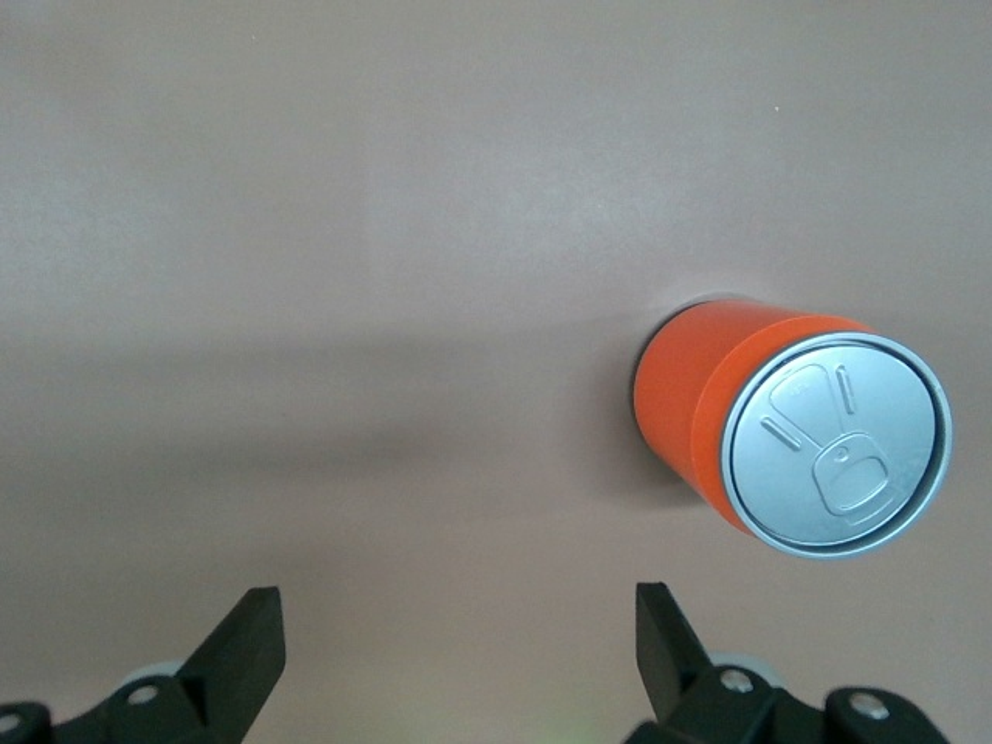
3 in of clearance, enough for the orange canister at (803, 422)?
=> No
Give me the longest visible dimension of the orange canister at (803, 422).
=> 25.3 cm
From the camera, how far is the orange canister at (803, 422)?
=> 41.3 cm
